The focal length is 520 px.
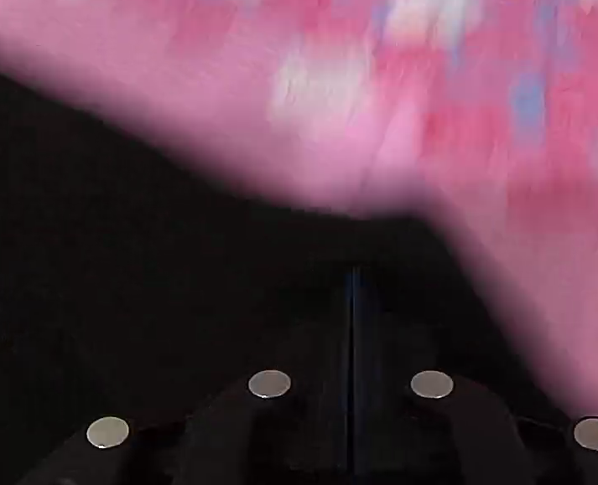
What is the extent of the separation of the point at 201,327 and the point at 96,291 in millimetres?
40

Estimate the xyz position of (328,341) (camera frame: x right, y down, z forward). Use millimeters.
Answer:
(6, 20, 103)

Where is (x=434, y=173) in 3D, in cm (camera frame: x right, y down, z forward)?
(4.0, -2.0, 14.9)

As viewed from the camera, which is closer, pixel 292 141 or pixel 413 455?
pixel 413 455

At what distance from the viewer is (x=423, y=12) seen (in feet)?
0.58

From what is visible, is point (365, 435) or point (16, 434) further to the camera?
point (16, 434)

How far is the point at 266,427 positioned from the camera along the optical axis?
80 mm

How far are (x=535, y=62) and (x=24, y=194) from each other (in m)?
0.19

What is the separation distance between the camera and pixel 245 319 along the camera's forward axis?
14.6cm

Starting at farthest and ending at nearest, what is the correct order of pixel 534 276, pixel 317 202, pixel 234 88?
1. pixel 234 88
2. pixel 317 202
3. pixel 534 276

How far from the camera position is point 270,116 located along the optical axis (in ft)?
0.57

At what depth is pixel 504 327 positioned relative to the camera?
0.12 m

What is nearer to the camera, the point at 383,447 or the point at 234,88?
the point at 383,447

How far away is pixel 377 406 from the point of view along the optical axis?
86 millimetres

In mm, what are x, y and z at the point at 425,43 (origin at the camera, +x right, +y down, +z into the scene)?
(44, -70, 170)

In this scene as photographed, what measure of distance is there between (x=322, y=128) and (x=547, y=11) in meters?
0.10

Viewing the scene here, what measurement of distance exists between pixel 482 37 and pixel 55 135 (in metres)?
0.17

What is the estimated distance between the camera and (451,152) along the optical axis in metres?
0.15

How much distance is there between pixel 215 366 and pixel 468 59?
128 mm

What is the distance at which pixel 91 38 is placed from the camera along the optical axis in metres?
0.23

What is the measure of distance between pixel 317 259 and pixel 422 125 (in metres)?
0.05

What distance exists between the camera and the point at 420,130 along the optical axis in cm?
15.6

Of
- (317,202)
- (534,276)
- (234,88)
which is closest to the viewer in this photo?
(534,276)
